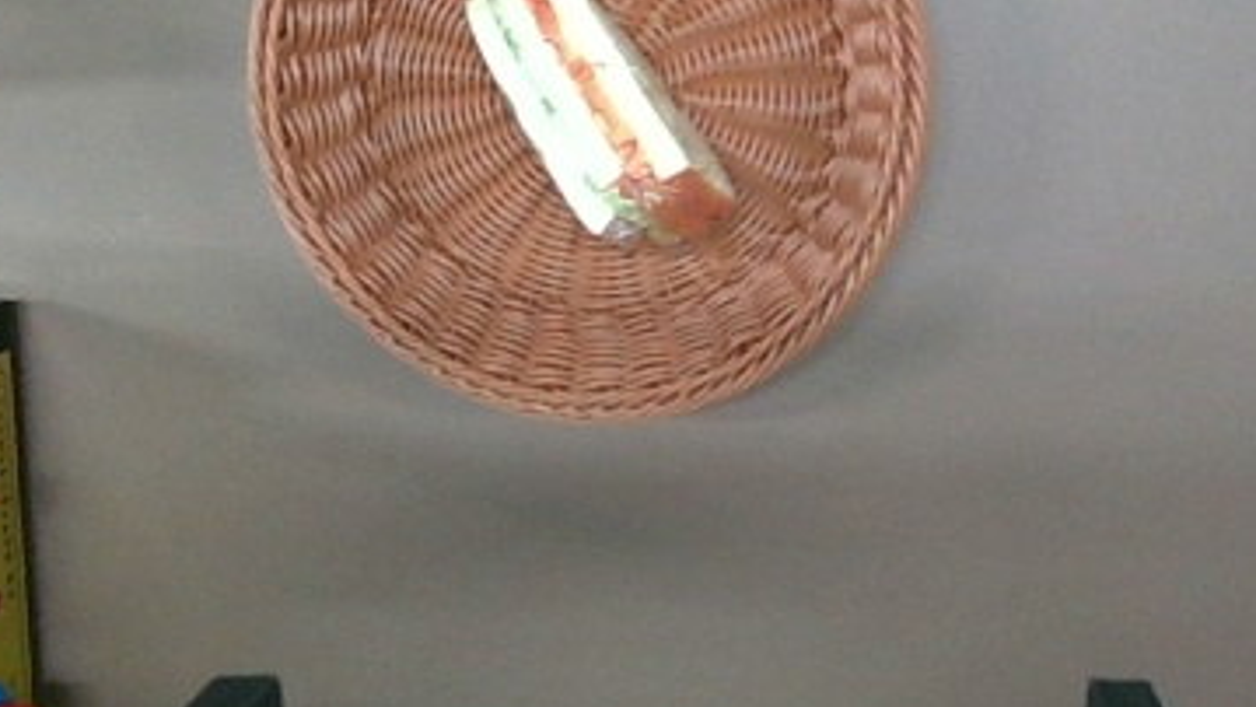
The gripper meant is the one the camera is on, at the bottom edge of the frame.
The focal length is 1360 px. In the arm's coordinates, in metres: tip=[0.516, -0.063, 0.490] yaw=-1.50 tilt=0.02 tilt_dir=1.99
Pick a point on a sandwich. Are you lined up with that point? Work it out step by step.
Sandwich: at (628, 159)
Going straight down, the gripper lands at: (785, 203)
Gap right in the picture ≈ -0.057 m
Gap up in the picture ≈ 0.031 m
Picture right, in the arm's axes = (cos(yaw), sin(yaw)) = (cos(-1.50), sin(-1.50)) = (0.071, -0.997)
Picture up, in the arm's axes = (-sin(yaw), cos(yaw)) = (0.997, 0.071)
Move = gap right · picture right + gap up · picture up = -0.057 · (0.071, -0.997) + 0.031 · (0.997, 0.071) = (0.027, 0.059) m
Target = tip + move = (0.516, -0.063) + (0.027, 0.059) = (0.543, -0.004) m
Length of the move = √(0.027² + 0.059²) = 0.065 m
Lined up (within 0.02 m)? 0.065 ≥ 0.02, so no
